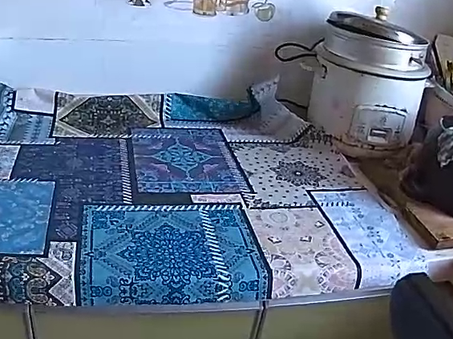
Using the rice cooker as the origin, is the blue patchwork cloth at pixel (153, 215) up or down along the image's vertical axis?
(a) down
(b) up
(a)
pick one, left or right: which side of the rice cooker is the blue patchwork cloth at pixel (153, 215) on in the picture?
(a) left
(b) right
(a)
